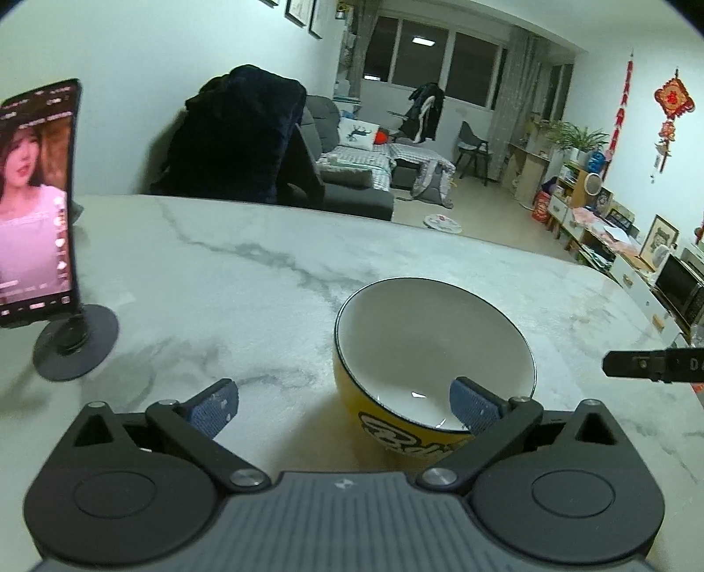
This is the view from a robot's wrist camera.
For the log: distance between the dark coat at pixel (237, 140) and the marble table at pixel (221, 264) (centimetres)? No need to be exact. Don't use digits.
Seventy-two centimetres.
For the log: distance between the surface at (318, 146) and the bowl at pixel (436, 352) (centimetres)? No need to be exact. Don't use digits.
Two hundred twenty centimetres.
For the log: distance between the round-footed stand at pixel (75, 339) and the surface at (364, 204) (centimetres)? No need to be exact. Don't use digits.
One hundred five centimetres.
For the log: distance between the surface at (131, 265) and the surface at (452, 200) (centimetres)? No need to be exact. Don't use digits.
Three hundred twenty-one centimetres.
